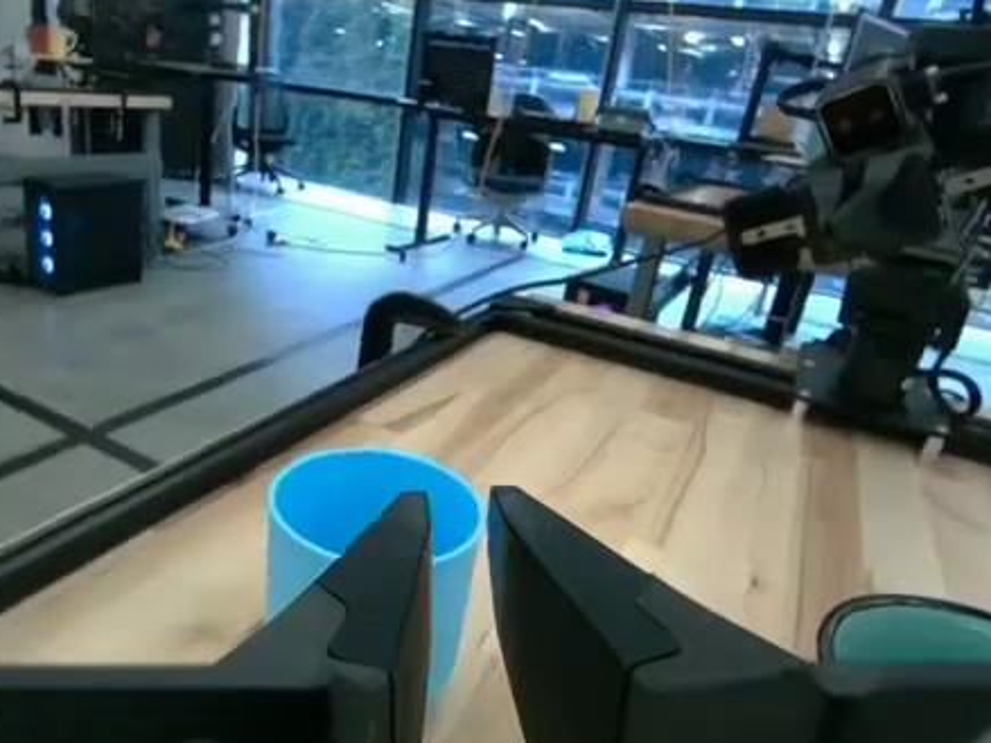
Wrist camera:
Which of the cup at pixel [339, 486] or the teal-green mug at pixel [886, 631] has the larger y coordinate if y increases upward in the image? -> the cup
Suppose the wrist-camera picture is spun 180 degrees. Of the teal-green mug at pixel [886, 631] or the cup at pixel [339, 486], which ends up closer to the image's bottom? -> the cup
Counting everything to the gripper's left as seen by the camera, is the teal-green mug at pixel [886, 631] one of the things counted? -> no
If you numbered the cup at pixel [339, 486] and the teal-green mug at pixel [886, 631] from left to right, which would get number 1: the teal-green mug at pixel [886, 631] or the cup at pixel [339, 486]? -> the cup
